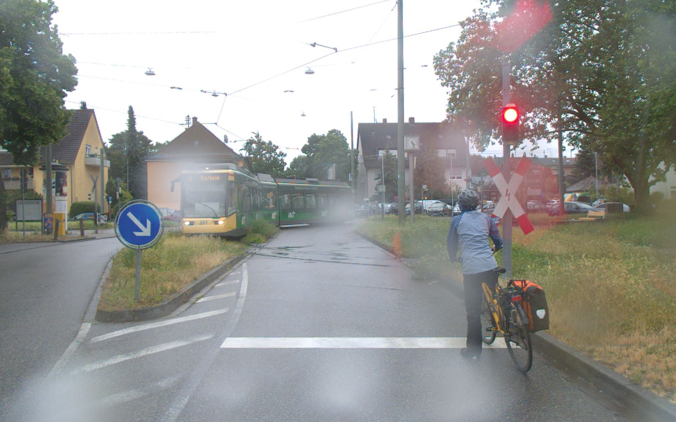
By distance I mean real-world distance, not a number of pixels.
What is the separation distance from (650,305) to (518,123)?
109ft

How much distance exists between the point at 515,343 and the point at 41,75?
2926 centimetres

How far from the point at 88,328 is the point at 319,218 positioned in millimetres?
36723

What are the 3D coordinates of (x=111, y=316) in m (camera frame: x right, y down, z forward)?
(-3.03, 1.34, 8.07)

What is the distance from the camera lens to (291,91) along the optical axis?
78.6ft

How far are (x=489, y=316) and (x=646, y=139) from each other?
92.8 ft

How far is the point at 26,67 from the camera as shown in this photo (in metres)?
28.9

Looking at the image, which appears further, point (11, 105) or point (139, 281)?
point (11, 105)

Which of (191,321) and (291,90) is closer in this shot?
(191,321)

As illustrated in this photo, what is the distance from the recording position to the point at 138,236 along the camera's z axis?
8620 millimetres

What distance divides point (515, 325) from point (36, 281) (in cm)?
626

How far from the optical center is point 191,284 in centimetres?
1063

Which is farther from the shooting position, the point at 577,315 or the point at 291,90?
the point at 291,90

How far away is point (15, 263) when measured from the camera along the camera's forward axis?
8034mm

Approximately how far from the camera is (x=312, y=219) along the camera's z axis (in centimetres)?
4388

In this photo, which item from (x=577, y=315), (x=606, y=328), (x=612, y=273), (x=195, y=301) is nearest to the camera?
(x=606, y=328)

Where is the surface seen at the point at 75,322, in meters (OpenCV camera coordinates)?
(-3.58, 1.45, 8.22)

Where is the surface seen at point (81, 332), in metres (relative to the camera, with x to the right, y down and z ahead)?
(-3.46, 1.57, 8.14)

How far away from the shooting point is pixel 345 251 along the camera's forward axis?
1940cm

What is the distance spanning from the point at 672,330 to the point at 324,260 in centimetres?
1099

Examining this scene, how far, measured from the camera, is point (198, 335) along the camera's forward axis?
8.66 meters

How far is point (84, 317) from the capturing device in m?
8.32

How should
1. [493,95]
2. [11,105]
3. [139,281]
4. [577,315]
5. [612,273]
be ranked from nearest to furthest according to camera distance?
1. [577,315]
2. [612,273]
3. [139,281]
4. [11,105]
5. [493,95]
